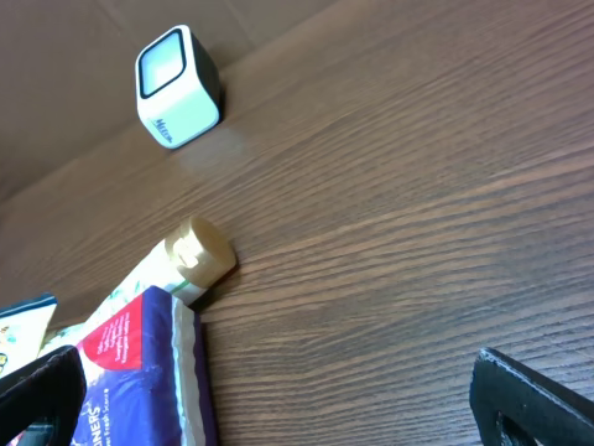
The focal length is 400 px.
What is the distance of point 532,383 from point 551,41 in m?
0.28

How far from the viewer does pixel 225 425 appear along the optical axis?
8.76 inches

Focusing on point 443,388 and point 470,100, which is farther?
point 470,100

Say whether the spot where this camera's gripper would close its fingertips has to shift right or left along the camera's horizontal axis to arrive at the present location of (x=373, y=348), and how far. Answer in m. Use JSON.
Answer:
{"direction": "right", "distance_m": 0.044}

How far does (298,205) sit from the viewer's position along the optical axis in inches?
11.99

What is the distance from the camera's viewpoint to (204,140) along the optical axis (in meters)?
0.46

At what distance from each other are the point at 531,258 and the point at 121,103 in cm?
63.0

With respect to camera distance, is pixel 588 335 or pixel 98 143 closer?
pixel 588 335

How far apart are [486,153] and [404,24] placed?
0.20 m

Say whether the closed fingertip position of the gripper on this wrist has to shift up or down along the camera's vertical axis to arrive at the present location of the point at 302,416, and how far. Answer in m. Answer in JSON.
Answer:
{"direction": "down", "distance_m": 0.064}

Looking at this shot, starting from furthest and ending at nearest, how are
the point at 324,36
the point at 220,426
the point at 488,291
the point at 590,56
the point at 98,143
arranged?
the point at 98,143
the point at 324,36
the point at 590,56
the point at 220,426
the point at 488,291

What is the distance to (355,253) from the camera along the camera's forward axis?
248 mm

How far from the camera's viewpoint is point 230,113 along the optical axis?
18.52 inches

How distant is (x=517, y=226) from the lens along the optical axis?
207 millimetres

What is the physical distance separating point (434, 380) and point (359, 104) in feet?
0.77

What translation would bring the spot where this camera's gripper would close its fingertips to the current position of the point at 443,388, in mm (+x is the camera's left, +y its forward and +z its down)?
(-70, 85, 38)

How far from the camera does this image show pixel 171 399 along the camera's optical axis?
19.7 centimetres

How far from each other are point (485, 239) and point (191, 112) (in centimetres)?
35.2

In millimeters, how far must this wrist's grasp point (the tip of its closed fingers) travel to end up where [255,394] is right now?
145

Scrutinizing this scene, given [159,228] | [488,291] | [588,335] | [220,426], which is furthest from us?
[159,228]

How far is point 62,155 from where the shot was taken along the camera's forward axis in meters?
0.73

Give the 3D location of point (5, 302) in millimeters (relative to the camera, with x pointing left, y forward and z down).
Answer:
(369, 484, 101)

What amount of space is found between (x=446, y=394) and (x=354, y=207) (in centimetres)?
13.0

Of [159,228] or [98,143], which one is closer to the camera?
[159,228]

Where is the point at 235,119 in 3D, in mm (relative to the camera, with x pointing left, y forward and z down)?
(70, 453, -118)

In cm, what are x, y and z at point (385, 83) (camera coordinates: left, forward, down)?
(-7.4, 34.1, -11.7)

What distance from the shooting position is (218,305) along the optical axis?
0.929ft
